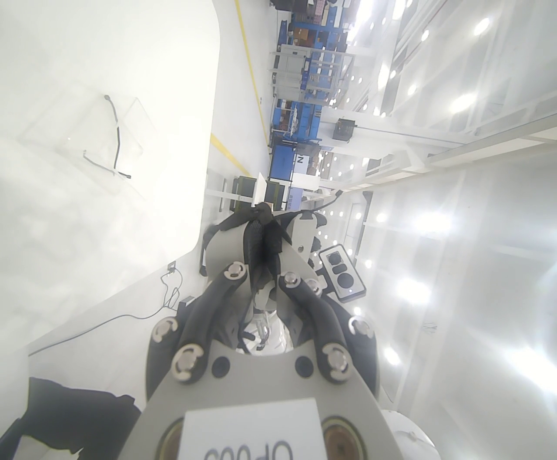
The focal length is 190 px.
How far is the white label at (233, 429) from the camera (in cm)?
4.8
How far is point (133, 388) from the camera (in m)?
1.535
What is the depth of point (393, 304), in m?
4.507
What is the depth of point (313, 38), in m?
4.317
